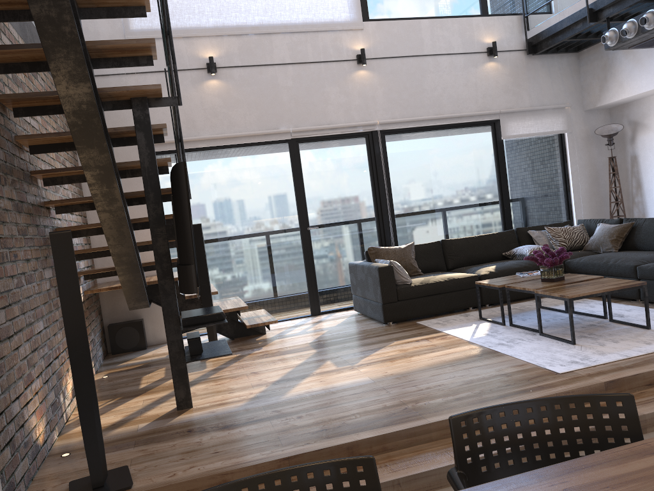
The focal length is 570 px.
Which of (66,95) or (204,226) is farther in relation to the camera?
(204,226)

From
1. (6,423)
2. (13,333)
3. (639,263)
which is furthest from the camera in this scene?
(639,263)

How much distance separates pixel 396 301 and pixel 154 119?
318 cm

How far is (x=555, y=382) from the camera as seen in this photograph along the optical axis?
128 inches

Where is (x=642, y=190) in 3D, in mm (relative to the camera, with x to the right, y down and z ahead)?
(3976, -797, 7130)

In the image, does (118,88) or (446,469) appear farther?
(118,88)

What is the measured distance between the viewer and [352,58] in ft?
21.5

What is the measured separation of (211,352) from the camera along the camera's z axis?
3635mm

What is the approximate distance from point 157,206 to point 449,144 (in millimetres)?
4398

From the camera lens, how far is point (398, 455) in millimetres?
2802

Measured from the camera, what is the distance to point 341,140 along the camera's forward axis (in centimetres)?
663

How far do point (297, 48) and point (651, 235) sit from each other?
4.21 m

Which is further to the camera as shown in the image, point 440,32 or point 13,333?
point 440,32

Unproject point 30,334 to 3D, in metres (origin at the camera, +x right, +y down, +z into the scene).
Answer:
(-1.66, 0.45, 3.18)

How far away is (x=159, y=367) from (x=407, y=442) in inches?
110

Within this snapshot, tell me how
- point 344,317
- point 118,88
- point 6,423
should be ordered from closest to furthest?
point 6,423
point 118,88
point 344,317

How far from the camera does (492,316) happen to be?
5.26 metres

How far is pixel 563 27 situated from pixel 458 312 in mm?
3548

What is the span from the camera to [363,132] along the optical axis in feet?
21.8

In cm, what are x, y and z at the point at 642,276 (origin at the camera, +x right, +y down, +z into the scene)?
(274, 19, 492)

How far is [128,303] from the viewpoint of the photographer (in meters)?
4.99

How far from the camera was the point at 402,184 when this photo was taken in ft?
22.4

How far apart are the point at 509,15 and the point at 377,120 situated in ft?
7.41
